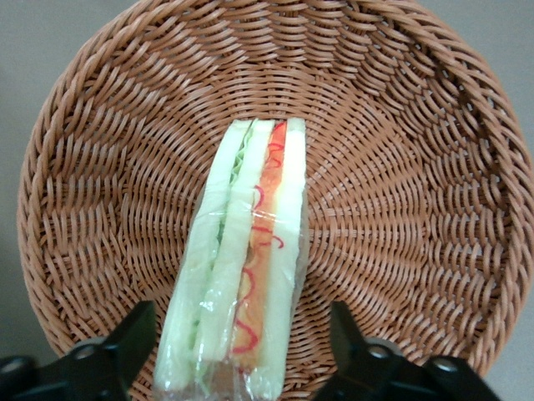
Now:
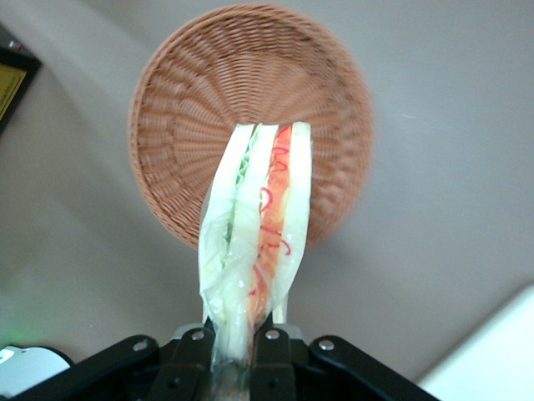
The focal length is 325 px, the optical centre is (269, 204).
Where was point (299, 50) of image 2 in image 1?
[403, 93]
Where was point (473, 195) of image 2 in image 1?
out of view
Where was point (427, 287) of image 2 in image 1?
out of view
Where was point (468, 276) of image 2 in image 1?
out of view
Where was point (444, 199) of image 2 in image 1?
out of view
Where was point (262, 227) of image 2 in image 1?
moved
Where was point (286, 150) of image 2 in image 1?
moved
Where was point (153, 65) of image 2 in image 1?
[111, 42]
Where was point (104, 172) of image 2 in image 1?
out of view
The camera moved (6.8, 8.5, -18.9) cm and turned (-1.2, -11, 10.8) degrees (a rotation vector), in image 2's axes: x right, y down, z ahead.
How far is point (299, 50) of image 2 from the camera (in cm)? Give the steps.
Same point in image 1: (403, 93)
Lens distortion: small
With the camera's turn undone = (403, 93) rotated by (1.2, 11, -10.8) degrees = (457, 42)
Shift in x = 457 - 299 = 158 px
Pixels from centre = 457 - 269 = 188 px
Depth = (focal length * move right - pixels from centre * move ahead) / shift = (325 * 6.8 - 188 * (-18.9)) / 158 = (2210 - (-3553.2)) / 158 = 5763.2 / 158 = 36.5 cm
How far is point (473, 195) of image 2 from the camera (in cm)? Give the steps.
Same point in image 1: out of view, so can't triangulate
Depth by eye: about 37.8 cm
